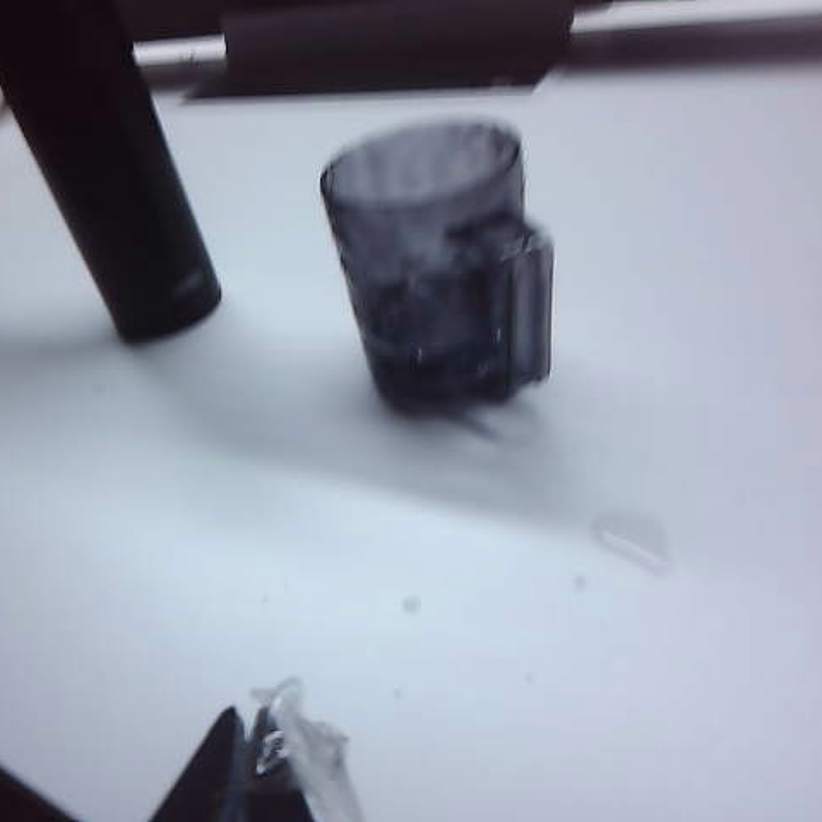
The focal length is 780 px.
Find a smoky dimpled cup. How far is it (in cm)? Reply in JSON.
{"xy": [446, 264], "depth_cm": 28.2}
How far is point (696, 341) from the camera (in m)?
0.326
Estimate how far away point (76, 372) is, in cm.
42.1
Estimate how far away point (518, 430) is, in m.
0.308
